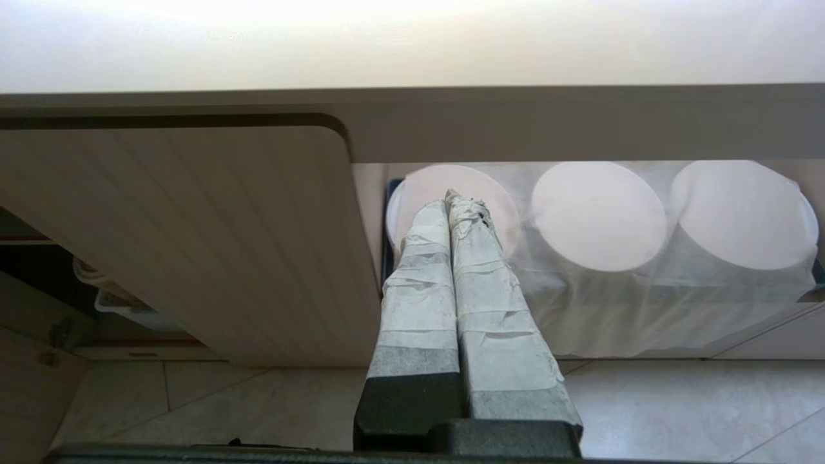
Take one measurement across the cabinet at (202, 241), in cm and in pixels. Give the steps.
True size ≈ 37.1 cm
Opposite edges: (57, 242), (365, 241)
Size in pixels = sqrt((365 - 57)^2 + (242 - 241)^2) = 308 px
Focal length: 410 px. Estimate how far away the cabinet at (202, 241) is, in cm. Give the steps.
Depth = focal length * true size / size in pixels = 410 * 37.1 / 308 = 49.4 cm
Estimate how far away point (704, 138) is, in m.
0.356
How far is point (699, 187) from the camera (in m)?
0.740
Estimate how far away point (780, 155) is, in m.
0.384
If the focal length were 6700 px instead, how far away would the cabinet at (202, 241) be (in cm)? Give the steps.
Depth = focal length * true size / size in pixels = 6700 * 37.1 / 308 = 807.0 cm
